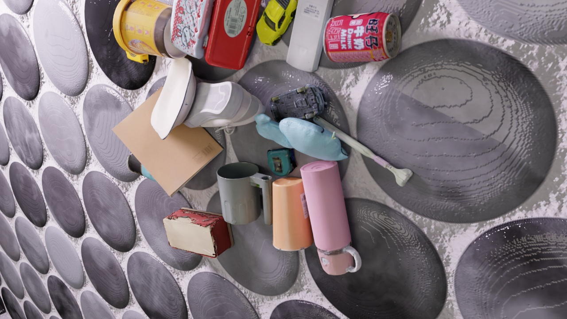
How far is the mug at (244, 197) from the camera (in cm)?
80.7
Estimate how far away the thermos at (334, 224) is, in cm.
70.8
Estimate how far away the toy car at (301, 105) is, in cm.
70.1
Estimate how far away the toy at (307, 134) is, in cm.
68.4
